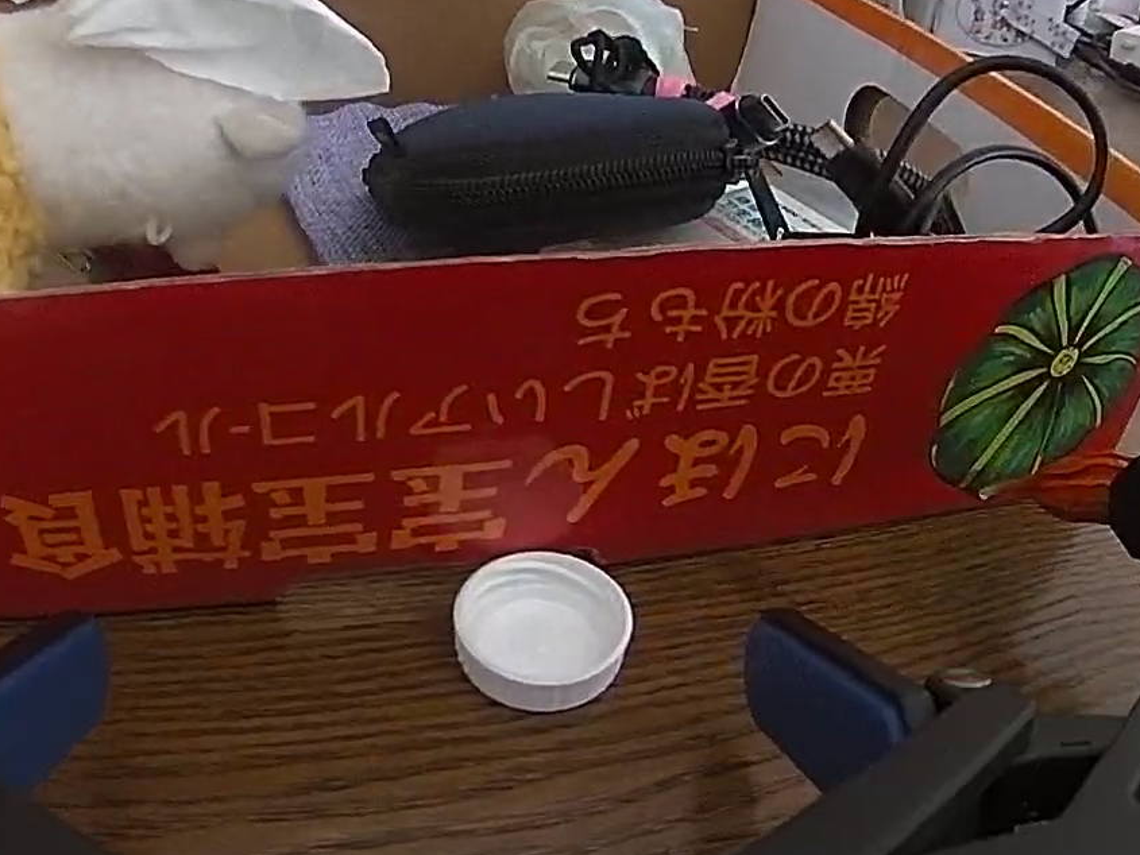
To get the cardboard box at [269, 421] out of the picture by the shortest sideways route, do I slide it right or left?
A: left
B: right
A
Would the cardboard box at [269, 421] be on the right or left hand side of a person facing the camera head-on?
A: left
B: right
B
